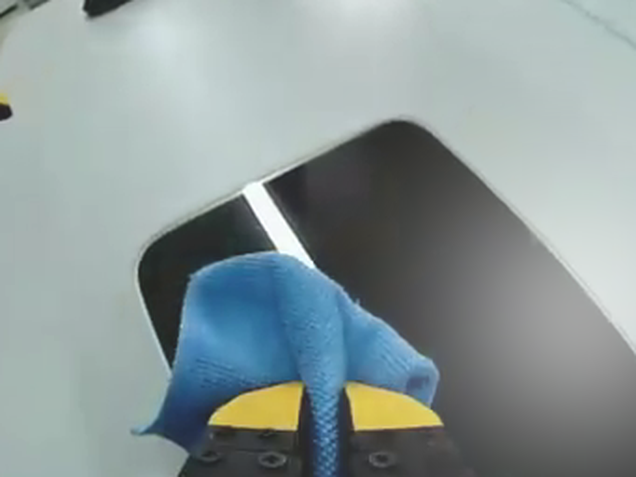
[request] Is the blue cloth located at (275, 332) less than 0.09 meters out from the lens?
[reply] No.
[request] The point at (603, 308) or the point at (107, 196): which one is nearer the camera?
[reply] The point at (603, 308).
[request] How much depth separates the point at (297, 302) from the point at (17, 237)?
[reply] 0.060 meters.
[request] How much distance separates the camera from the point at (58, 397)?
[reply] 0.137 meters.
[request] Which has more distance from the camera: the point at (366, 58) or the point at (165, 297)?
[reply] The point at (366, 58).
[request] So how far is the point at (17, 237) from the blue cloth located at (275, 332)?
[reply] 0.176 meters.
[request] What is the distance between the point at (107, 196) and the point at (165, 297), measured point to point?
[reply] 0.079 meters.
